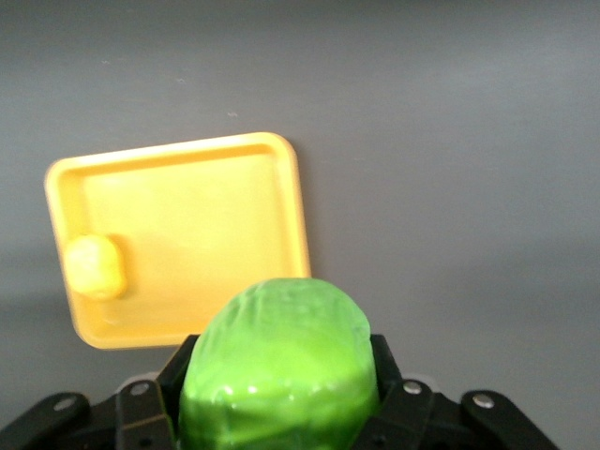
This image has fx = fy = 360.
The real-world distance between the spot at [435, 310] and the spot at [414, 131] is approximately 23 centimeters.
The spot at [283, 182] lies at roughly 45 centimeters from the camera.
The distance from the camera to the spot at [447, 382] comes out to 49 centimeters.
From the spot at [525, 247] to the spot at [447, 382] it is 21 centimeters.
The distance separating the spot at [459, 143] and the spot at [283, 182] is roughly 22 centimeters.
